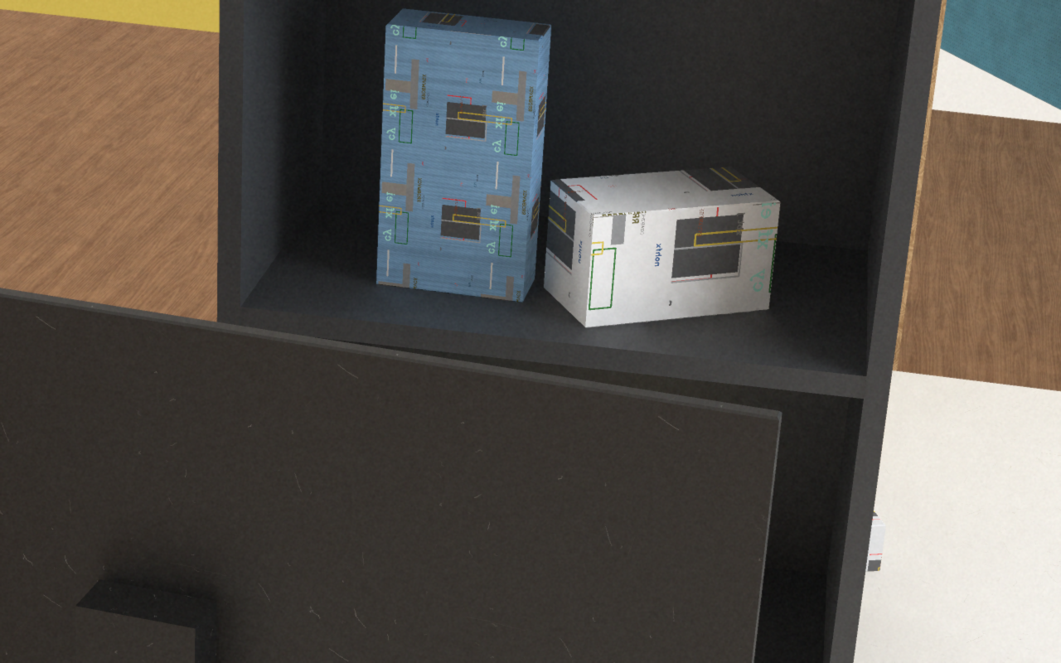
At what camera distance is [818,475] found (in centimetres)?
156.9

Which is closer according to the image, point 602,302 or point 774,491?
point 602,302

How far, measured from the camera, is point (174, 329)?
3.085 feet

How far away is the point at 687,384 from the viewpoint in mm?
1557

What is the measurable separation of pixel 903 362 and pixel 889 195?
3193mm

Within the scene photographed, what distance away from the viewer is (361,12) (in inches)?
58.68

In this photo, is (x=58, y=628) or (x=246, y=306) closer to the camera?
(x=58, y=628)

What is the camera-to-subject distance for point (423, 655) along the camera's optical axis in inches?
38.11

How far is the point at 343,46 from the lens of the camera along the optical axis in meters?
1.50

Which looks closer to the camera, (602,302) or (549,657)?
(549,657)

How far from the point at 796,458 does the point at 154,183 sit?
12.191ft

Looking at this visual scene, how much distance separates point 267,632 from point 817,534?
26.81 inches

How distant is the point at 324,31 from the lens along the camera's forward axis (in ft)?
4.91

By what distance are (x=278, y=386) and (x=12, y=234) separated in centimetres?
395.2

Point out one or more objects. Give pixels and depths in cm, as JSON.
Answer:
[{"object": "box", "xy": [660, 245], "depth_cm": 134.5}]

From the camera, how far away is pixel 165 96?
572.3 cm

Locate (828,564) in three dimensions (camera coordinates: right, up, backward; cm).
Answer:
(20.9, -16.4, -158.7)

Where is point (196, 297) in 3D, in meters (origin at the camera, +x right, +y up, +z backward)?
(-0.665, 0.067, -4.498)
